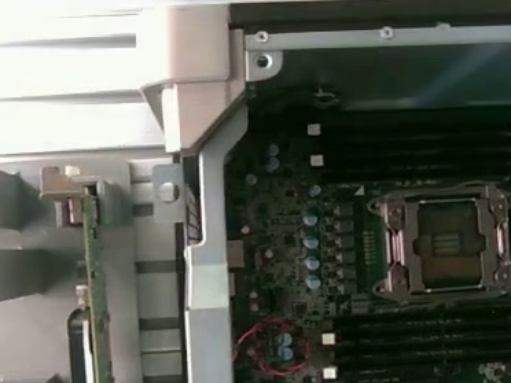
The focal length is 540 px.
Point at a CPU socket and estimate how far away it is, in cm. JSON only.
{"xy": [448, 235], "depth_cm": 36.0}
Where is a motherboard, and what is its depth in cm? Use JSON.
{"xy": [416, 253], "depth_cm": 36.0}
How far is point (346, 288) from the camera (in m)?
0.35
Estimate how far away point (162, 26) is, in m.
0.21
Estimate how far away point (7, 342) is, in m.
0.36
